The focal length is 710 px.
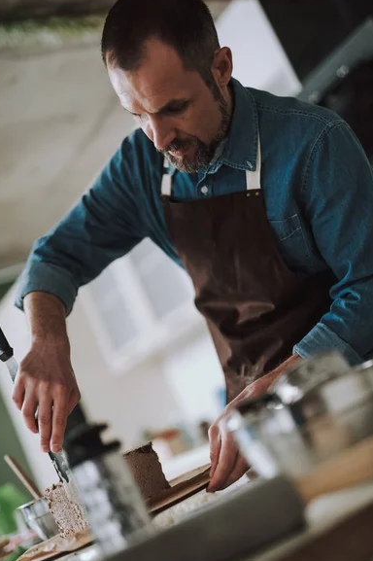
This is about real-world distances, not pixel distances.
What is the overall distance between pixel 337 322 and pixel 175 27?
62cm

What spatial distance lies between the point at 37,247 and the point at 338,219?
31.1 inches

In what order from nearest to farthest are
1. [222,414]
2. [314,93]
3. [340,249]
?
1. [222,414]
2. [340,249]
3. [314,93]

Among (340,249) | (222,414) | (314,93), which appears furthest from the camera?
(314,93)

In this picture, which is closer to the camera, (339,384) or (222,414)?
(339,384)

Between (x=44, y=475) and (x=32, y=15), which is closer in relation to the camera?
(x=32, y=15)

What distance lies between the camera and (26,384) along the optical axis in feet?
4.36

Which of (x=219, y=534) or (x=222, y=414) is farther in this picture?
(x=222, y=414)

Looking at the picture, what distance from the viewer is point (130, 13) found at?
4.37 ft

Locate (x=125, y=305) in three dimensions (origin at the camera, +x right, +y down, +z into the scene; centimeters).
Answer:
(-44, 18, 508)

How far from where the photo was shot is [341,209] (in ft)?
4.34

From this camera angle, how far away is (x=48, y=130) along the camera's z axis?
14.0ft

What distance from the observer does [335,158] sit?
1.34 metres

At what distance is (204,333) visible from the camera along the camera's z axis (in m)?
5.12

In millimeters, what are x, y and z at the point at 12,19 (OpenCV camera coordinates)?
(-796, -1189, 3224)

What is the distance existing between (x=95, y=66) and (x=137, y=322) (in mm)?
1872

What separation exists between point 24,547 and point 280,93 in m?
2.50

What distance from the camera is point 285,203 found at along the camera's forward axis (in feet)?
4.67

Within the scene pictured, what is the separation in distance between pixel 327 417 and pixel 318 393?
29 millimetres

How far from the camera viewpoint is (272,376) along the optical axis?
113 centimetres

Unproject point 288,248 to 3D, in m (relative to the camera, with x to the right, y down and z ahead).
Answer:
(0.21, -0.07, 1.47)

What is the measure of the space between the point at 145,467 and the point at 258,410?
623mm

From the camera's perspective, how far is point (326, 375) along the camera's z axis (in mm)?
736
